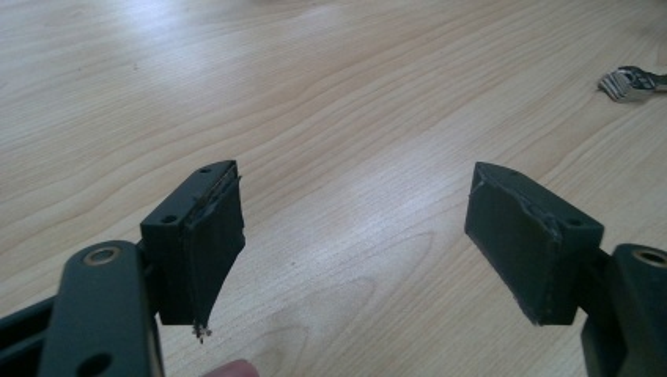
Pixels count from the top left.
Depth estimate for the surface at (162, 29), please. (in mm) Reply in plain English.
Somewhere near 259mm.
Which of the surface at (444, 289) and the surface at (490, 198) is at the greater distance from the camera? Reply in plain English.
Looks like the surface at (444, 289).
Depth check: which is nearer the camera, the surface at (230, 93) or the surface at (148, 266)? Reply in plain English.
It's the surface at (148, 266).
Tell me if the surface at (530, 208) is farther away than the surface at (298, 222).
Nope
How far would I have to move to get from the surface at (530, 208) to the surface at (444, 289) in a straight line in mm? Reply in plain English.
Best guess: 85mm.
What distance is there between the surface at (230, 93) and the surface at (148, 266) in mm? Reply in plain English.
170mm
